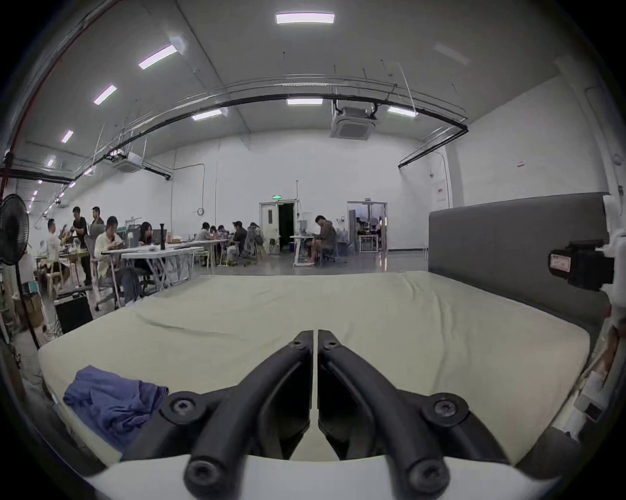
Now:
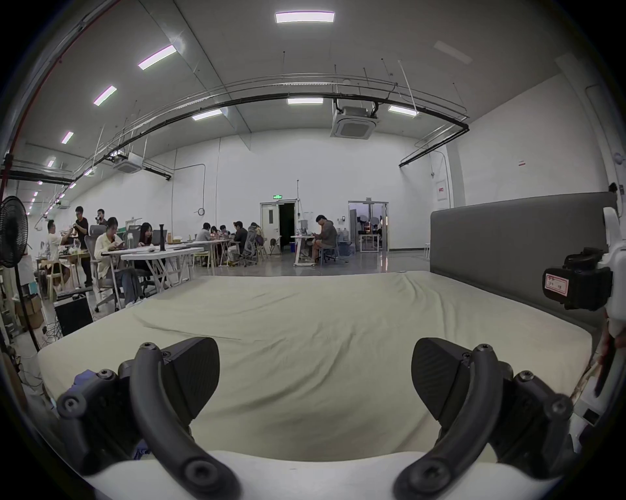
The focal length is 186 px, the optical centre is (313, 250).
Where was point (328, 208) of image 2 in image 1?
[327, 209]
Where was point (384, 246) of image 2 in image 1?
[383, 247]
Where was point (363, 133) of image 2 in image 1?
[362, 134]
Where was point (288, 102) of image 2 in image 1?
[287, 102]
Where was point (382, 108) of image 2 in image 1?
[381, 109]
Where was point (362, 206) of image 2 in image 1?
[361, 206]
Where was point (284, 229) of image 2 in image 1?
[284, 229]
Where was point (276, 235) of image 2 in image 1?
[276, 235]
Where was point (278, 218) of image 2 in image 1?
[278, 219]
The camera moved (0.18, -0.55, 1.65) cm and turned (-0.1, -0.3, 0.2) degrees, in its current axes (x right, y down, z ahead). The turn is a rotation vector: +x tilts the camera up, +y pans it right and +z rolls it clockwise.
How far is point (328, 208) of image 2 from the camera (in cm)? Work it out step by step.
Match in image 1: (327, 209)
Lens distortion: small
With the camera's turn undone = (327, 209) rotated by (0.1, 0.3, -0.2) degrees = (328, 209)
Shift in y = 209 - 208 = 1 px, too small to triangulate
Depth by eye ≈ 705.1 cm
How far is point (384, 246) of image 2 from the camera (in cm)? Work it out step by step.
Match in image 1: (383, 247)
Lens distortion: small
With the camera's turn undone = (383, 247) rotated by (0.1, 0.3, -0.2) degrees = (384, 246)
Shift in x = 384 - 384 = 0 px, too small to triangulate
Depth by eye ≈ 727.3 cm
